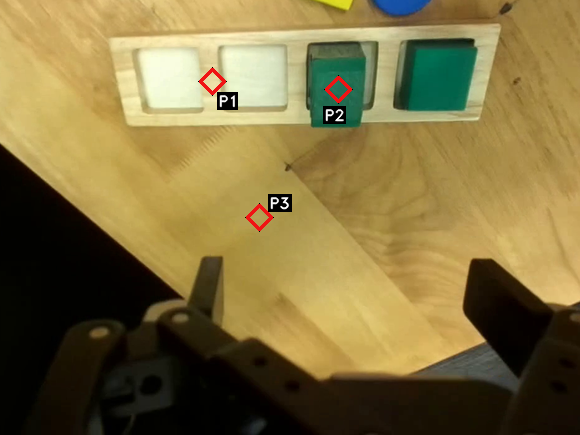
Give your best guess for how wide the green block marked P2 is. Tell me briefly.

About 28 mm, judging by the image.

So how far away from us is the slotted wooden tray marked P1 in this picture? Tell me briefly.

The depth is 270 mm.

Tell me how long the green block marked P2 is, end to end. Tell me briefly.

About 43 mm, I think.

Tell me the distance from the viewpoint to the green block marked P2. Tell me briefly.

Depth: 231 mm.

